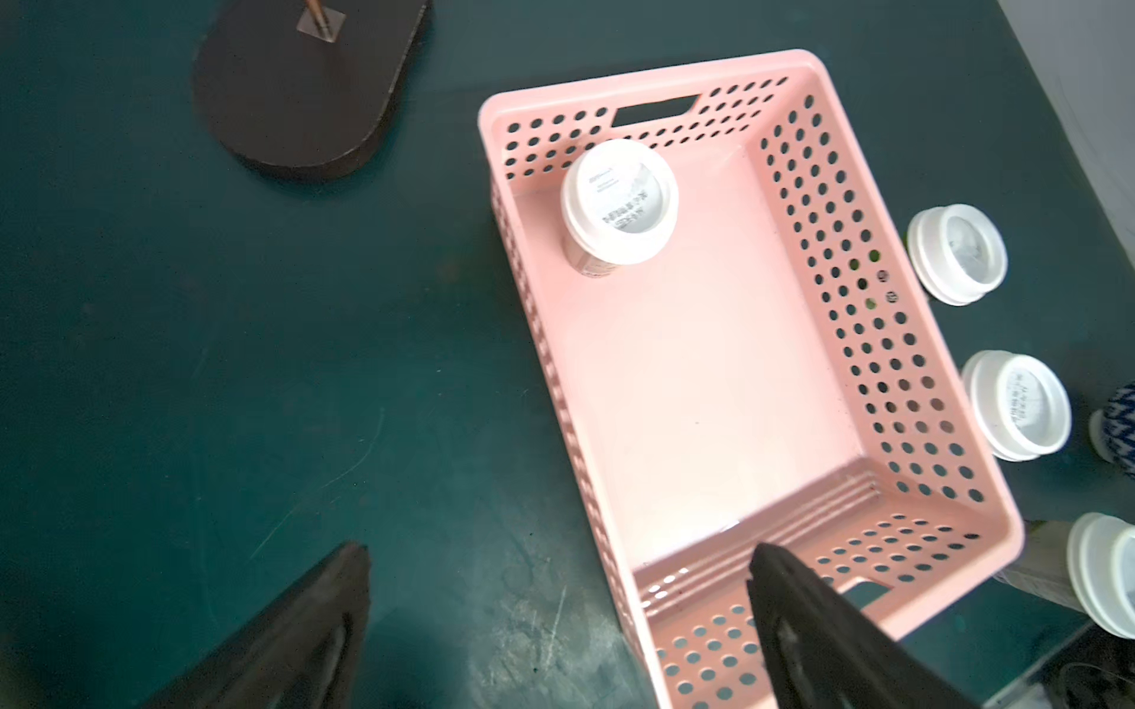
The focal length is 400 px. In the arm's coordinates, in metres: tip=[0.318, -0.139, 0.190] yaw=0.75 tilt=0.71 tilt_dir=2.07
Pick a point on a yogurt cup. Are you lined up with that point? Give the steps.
Yogurt cup: pixel (620, 185)
Going straight down, the gripper lands at: (506, 483)
Error right in the image ~ 0.059 m
Error up in the image ~ 0.166 m
Image right, in the arm's axes = (cos(yaw), sin(yaw)) = (cos(0.75), sin(0.75)) = (0.732, 0.682)
Image up, in the arm's axes = (-sin(yaw), cos(yaw)) = (-0.682, 0.732)
Move = error right * image right + error up * image up = 0.059 * (0.732, 0.682) + 0.166 * (-0.682, 0.732) = (-0.070, 0.162) m
Target = tip + move = (0.318, -0.139) + (-0.070, 0.162) = (0.248, 0.023) m
Distance to move = sqrt((-0.070)**2 + 0.162**2) = 0.176 m
Lined up (within 0.02 m)? 0.176 >= 0.02, so no
